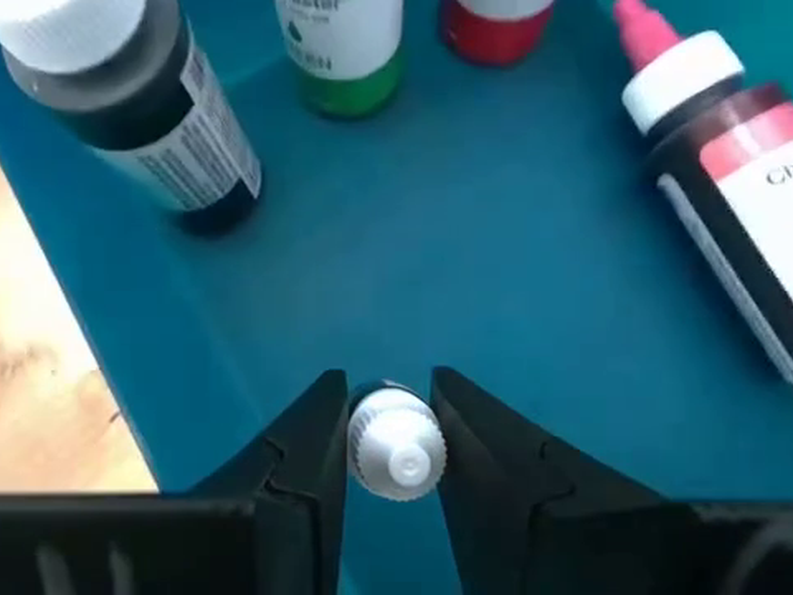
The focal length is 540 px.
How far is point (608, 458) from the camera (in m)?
0.154
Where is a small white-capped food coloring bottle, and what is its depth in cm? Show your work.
Pixel: (395, 450)
Endpoints: (397, 384), (397, 501)
Apparent span = 501 − 384 = 117 px
Actual span ≈ 2.0 cm
Distance from the camera = focal length × actual span / apparent span = 540 × 2.0 / 117 = 9.2 cm
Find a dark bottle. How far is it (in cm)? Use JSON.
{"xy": [136, 99], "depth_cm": 10.0}
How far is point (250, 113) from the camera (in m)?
0.179
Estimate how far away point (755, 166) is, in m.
0.129
